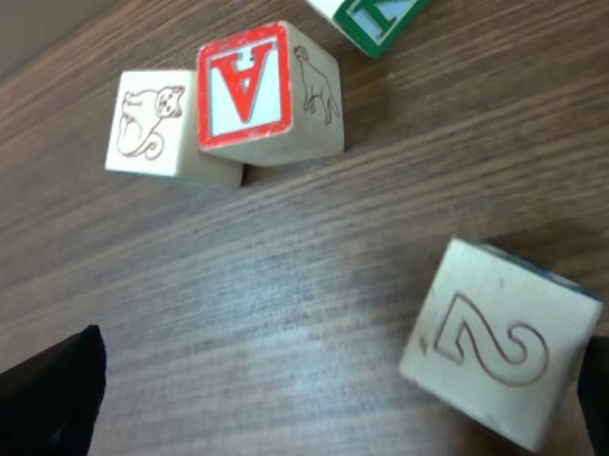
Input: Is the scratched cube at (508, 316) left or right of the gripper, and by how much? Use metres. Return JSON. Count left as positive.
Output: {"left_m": -0.032}
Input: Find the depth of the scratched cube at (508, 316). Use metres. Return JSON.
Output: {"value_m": 0.096}
